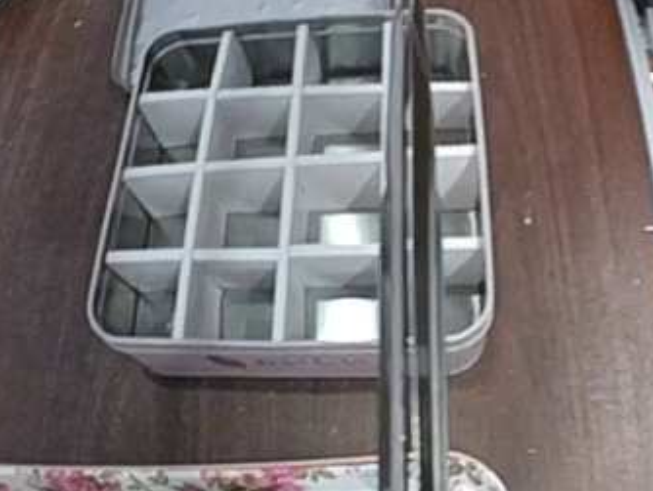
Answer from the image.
I'm trying to tell which is farther from the camera, the point at <540, 482> or the point at <135, 401>.
The point at <135, 401>.
Can you see whether the point at <513, 90> or the point at <284, 286> is farther from the camera?
The point at <513, 90>.
How far is the point at <284, 286> to the point at <495, 364>? Use centimeters.
~11 centimeters.
depth from camera for the point at <309, 368>
Use centimeters.
~30 centimeters.
the depth at the point at <495, 364>? Use centimeters.
~31 centimeters.
Quick one: depth of the point at <165, 265>? Use centimeters.
~30 centimeters.
